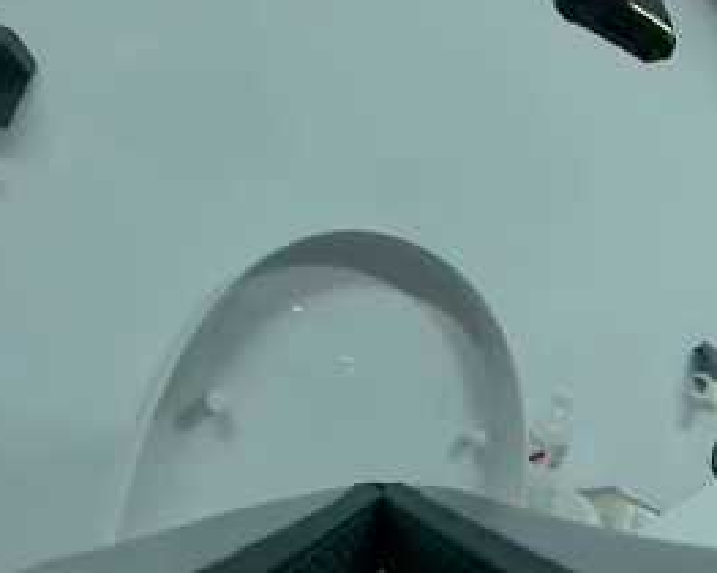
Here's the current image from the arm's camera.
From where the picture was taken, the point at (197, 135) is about 522 mm away.
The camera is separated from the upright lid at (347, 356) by 350 mm.
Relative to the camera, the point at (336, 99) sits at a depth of 593 mm.
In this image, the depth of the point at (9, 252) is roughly 436 mm.
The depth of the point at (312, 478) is 319 mm.
